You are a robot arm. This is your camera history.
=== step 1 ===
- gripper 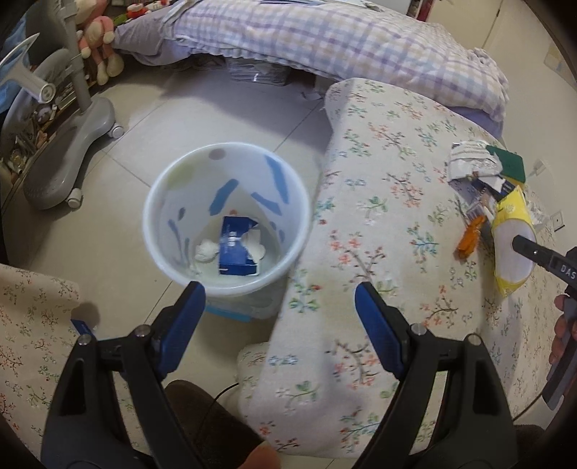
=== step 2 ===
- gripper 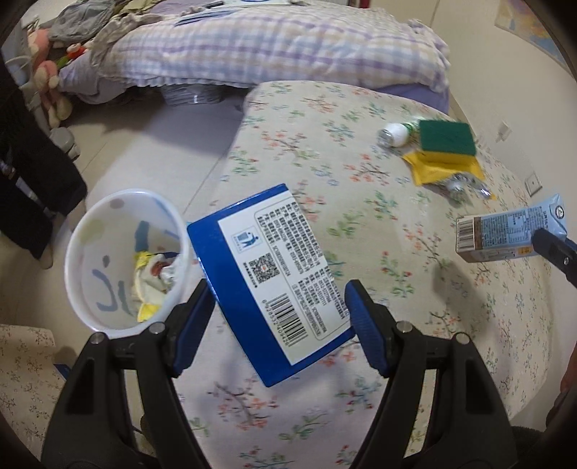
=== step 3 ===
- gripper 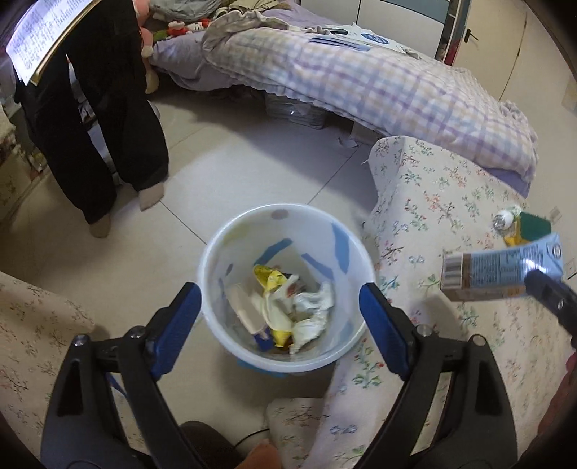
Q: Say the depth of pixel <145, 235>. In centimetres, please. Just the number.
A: 56.1
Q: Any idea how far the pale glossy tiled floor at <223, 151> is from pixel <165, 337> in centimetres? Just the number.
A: 78.7
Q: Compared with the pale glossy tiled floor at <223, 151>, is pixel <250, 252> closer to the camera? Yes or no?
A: yes
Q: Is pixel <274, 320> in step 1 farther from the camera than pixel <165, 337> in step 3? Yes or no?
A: yes
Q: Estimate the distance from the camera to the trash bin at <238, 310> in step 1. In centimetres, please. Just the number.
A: 35.0
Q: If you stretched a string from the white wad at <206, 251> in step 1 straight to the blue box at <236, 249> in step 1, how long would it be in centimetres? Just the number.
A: 5.4
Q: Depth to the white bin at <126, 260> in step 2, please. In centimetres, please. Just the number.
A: 31.8
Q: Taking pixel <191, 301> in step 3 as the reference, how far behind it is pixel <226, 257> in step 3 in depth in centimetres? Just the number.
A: 16.8
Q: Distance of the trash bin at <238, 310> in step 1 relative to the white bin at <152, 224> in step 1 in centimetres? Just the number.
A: 21.0
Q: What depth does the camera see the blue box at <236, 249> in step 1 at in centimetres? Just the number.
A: 36.9
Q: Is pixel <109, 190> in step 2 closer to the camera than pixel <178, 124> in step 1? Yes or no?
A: yes
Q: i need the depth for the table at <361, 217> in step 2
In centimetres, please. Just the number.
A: 22.5
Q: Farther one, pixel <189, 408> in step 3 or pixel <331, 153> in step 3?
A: pixel <331, 153> in step 3
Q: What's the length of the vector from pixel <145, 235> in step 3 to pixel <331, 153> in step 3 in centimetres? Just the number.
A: 70.7
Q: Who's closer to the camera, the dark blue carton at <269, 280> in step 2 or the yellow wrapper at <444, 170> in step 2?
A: dark blue carton
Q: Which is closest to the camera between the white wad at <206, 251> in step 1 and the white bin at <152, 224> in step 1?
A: white bin
